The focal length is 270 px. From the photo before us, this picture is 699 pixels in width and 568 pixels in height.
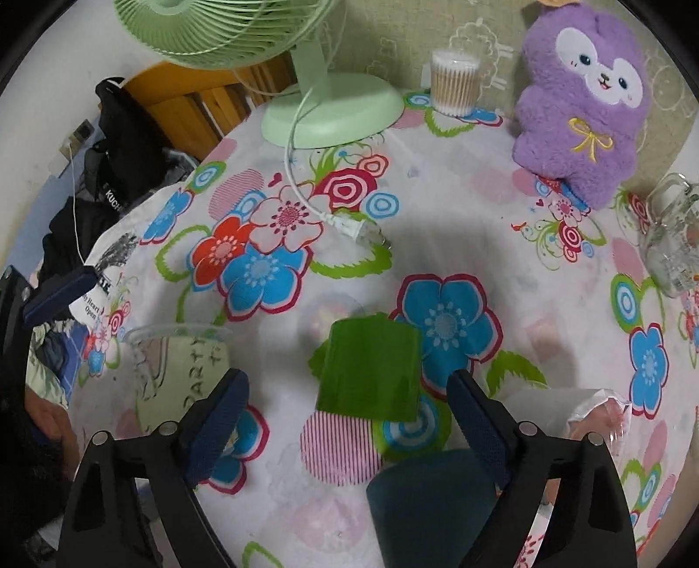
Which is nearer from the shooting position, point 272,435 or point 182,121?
point 272,435

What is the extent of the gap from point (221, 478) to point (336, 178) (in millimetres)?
261

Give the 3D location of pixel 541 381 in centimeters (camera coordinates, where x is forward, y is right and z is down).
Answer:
(14.0, 13.0, 5.5)

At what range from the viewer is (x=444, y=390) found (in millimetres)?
150

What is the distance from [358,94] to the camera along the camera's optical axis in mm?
242

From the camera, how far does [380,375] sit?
0.12m

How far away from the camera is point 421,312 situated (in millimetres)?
169

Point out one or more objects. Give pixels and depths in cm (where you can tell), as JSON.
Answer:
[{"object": "green cup", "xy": [369, 365], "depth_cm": 11.7}, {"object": "crumpled clear cup", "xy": [594, 415]}, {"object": "purple plush toy", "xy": [581, 105]}]

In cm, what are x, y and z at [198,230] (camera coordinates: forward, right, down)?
(22.8, -14.6, -6.7)

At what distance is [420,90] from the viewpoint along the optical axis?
26.6 centimetres

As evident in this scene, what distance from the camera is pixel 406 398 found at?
0.11m

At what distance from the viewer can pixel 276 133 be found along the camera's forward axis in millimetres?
250

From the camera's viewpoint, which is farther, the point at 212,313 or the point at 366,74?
the point at 366,74

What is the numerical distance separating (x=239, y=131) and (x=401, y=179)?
234 millimetres

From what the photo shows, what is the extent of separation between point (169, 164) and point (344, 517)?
0.94m

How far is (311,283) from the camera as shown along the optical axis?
0.19m

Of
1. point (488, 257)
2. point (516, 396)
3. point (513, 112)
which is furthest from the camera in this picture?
point (513, 112)

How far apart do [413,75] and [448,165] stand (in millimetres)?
172
